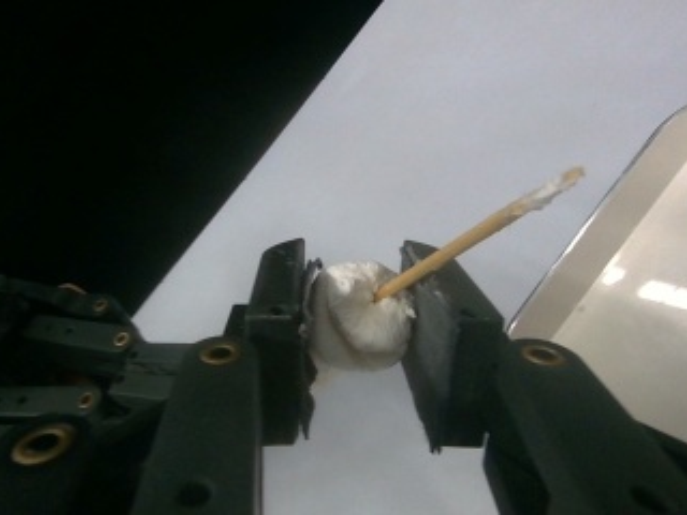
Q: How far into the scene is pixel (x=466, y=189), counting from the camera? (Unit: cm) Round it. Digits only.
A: 26
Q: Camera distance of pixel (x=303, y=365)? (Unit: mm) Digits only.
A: 80
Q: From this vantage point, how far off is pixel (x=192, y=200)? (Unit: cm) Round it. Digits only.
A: 99
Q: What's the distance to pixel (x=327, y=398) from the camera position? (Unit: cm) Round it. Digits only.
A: 25
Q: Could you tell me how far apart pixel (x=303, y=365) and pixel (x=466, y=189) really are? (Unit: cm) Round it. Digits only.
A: 21
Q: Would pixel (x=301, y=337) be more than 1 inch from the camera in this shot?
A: yes
